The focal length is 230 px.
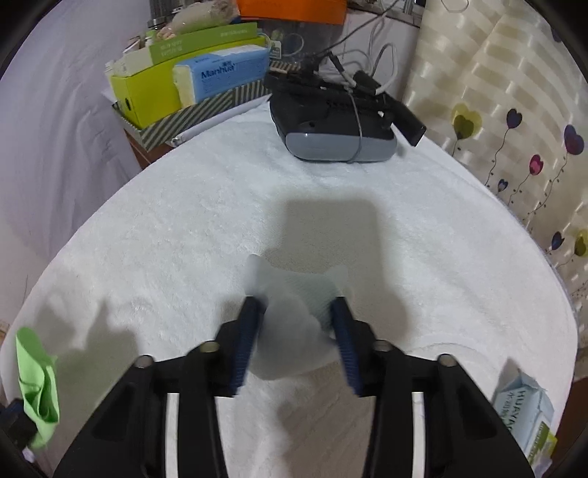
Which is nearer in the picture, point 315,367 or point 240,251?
point 315,367

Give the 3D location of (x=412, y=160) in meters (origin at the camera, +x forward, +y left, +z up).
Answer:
(0.243, -0.151, 0.109)

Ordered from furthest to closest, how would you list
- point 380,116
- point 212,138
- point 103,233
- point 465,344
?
point 212,138 > point 380,116 > point 103,233 > point 465,344

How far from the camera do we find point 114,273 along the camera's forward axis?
0.15 metres

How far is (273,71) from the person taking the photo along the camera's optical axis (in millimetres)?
168

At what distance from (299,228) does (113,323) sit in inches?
6.69

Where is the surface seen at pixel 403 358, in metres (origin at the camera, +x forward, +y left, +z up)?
(0.068, -0.041, -0.041)

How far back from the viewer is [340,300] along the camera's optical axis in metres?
0.11

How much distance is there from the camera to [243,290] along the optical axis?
0.15 meters

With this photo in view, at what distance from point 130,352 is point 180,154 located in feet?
0.67

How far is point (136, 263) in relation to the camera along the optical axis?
15.3 cm

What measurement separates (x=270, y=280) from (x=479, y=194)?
12.11 inches

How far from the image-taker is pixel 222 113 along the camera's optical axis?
0.28 m

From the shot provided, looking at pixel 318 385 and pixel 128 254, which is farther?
pixel 128 254

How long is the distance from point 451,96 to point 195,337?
1.652 feet

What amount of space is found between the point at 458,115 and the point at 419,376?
1.493 ft

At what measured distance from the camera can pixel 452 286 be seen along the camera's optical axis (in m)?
0.16

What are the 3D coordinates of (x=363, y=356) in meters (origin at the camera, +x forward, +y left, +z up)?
(0.074, -0.026, -0.041)

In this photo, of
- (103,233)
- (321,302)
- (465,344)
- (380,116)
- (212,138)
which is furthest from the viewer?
(212,138)

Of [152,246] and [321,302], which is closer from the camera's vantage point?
[321,302]

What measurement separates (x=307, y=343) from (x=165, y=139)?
0.966 feet

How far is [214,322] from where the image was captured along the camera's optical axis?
139mm

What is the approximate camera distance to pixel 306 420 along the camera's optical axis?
112mm
